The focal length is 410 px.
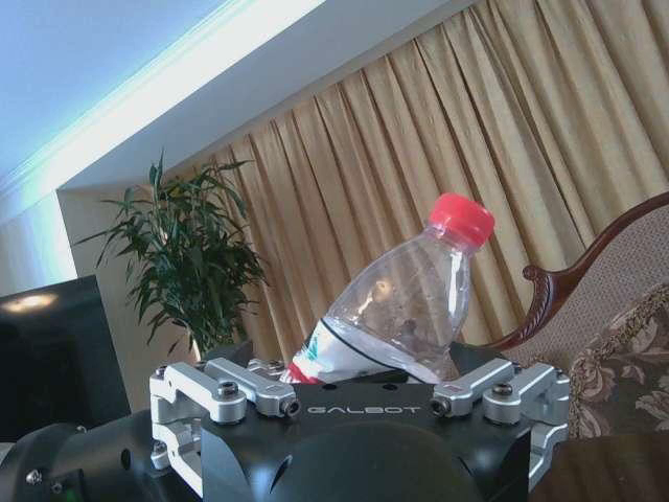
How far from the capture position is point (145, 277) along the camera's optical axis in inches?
85.54

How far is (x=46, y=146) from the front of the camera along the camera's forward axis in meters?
2.48

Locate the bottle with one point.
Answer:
[402,303]

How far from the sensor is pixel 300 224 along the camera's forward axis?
2683mm

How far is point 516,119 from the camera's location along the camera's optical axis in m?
2.08

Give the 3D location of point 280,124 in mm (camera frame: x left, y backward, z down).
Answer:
(334, -2726, -859)

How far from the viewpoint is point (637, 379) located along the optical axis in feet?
3.96

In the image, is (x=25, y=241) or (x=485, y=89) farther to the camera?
(x=25, y=241)

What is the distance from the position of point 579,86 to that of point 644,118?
1.064 feet

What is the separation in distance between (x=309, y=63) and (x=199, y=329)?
4.971 ft

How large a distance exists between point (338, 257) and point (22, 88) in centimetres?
184.8

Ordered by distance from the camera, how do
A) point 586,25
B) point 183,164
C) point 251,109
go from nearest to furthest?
point 586,25
point 251,109
point 183,164

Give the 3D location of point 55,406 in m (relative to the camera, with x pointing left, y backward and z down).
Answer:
(1.425, -2.098, 0.792)

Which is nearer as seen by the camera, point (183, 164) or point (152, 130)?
point (152, 130)

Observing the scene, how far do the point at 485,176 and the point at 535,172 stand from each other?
23.8cm

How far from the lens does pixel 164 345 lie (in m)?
2.83

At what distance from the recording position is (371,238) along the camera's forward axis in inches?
97.40

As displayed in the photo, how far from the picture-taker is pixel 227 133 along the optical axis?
2.64m
